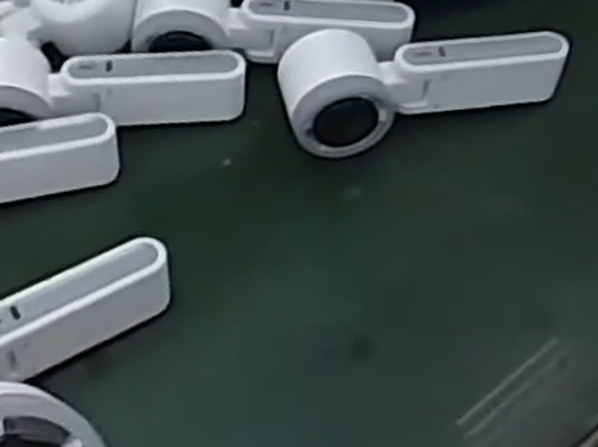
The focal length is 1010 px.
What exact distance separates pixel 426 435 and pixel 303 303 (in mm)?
90

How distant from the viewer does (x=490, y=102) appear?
59.7 centimetres

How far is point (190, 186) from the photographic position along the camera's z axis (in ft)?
1.904

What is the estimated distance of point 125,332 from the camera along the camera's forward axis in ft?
1.706

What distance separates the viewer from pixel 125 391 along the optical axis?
503 millimetres

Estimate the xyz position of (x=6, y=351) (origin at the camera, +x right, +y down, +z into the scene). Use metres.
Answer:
(-0.137, 0.060, 0.484)

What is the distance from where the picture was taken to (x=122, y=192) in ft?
1.901

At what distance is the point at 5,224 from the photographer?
56.6 cm

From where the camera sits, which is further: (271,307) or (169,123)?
(169,123)

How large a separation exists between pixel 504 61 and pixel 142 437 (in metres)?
0.286

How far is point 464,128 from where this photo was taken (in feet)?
1.943

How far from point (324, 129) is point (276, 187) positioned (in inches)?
1.69

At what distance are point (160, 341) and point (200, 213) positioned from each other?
84mm

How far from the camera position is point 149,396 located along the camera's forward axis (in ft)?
1.642

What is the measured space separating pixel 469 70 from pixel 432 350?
16.7 cm

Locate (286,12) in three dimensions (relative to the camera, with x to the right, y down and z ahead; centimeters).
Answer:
(-0.7, -12.6, 59.9)

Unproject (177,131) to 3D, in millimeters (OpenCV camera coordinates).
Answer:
(-73, -55, 605)

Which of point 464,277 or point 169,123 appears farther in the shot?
point 169,123

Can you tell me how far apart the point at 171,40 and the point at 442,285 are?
0.214 metres

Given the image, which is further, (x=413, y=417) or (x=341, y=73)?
(x=341, y=73)

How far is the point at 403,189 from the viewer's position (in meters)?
0.560
